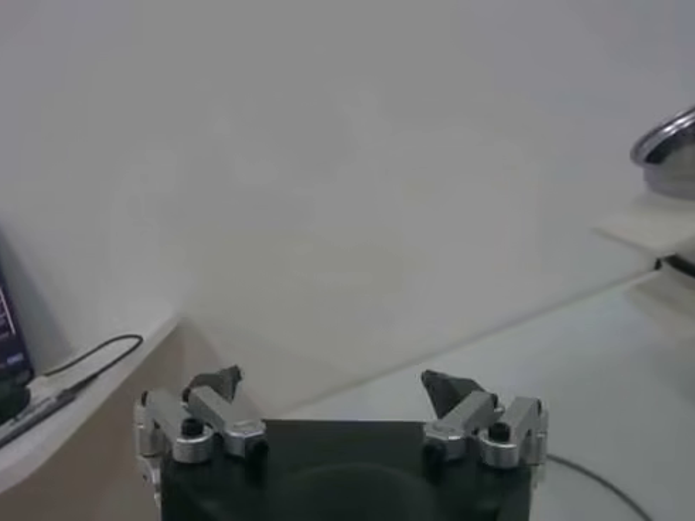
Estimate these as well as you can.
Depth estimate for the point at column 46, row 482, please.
29.6 inches
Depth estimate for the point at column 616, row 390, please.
18.2 inches
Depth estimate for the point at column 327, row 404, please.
26.0 inches
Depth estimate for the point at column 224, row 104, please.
23.7 inches
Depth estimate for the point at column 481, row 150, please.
23.9 inches
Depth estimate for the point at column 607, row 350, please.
20.5 inches
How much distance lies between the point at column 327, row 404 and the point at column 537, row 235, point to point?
14.4 inches
